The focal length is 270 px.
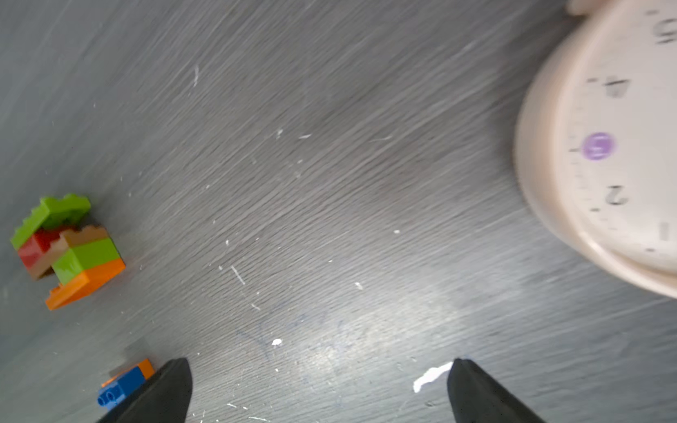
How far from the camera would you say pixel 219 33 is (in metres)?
0.180

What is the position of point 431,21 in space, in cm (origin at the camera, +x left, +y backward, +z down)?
(-4.8, -14.7, -9.2)

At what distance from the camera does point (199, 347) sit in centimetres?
23.4

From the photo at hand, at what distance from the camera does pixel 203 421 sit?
250mm

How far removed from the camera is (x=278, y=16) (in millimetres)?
167

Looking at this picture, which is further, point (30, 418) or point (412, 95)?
point (30, 418)

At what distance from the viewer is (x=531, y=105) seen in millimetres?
131

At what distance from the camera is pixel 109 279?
0.825 feet

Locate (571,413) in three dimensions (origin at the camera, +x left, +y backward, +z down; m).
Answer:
(-0.134, -0.162, 0.109)

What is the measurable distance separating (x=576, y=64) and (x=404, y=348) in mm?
162

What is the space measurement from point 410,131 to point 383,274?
3.28 inches

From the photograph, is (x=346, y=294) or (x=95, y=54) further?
(x=95, y=54)

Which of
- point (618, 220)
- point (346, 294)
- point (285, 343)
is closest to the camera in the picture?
point (618, 220)

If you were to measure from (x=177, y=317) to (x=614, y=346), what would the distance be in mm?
302

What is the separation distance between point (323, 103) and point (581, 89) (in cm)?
12.1

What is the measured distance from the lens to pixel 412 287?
17.4cm

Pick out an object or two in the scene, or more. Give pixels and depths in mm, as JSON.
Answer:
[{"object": "cream toy clock", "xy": [634, 139], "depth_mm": 108}]

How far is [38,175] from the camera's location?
0.837 feet
